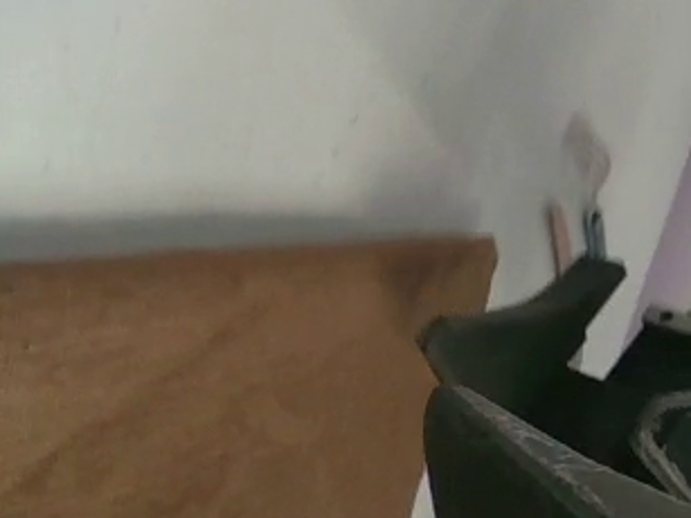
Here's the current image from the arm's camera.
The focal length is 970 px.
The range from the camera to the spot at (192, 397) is 12.2 inches.
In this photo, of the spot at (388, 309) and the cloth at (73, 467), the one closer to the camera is the cloth at (73, 467).
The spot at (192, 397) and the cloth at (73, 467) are 2.1 inches apart.
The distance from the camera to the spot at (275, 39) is 12.2 inches.
